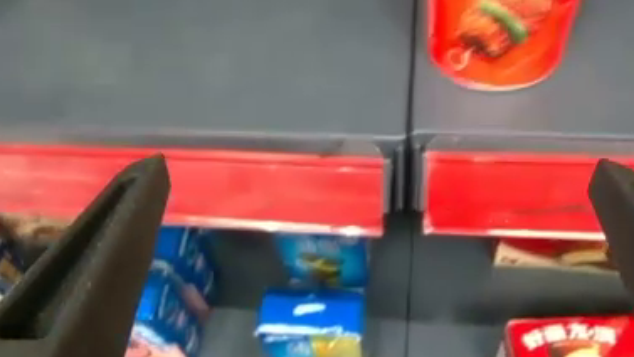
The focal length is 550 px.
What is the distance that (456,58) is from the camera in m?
0.26

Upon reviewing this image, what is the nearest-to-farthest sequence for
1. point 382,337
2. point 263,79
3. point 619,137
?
point 619,137, point 263,79, point 382,337

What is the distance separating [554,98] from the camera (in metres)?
0.25

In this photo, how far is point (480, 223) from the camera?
252mm

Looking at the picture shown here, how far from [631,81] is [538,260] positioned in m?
0.41

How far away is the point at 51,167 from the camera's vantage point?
28.2 centimetres

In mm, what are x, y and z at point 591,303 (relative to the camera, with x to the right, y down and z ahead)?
(306, 140, 594)

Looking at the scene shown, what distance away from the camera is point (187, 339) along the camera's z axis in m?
0.60

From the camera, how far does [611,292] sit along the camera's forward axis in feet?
1.96

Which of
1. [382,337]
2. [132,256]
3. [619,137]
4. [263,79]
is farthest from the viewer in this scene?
[382,337]

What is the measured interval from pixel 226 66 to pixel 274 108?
4.5 cm

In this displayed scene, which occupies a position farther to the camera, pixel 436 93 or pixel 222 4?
pixel 222 4

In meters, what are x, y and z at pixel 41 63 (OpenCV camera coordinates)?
(-0.157, -0.066, 0.323)

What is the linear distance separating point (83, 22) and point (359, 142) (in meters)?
0.20

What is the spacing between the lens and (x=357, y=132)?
25.7cm

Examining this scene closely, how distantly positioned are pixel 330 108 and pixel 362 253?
330 millimetres

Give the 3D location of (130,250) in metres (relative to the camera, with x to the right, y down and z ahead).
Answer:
(-0.034, 0.013, 0.103)

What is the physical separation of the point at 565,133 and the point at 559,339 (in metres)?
0.31

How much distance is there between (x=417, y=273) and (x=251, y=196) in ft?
1.38

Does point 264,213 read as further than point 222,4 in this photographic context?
No

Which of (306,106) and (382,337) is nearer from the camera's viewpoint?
(306,106)

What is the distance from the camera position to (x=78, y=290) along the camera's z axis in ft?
0.28

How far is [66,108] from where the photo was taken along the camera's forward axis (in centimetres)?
29.6
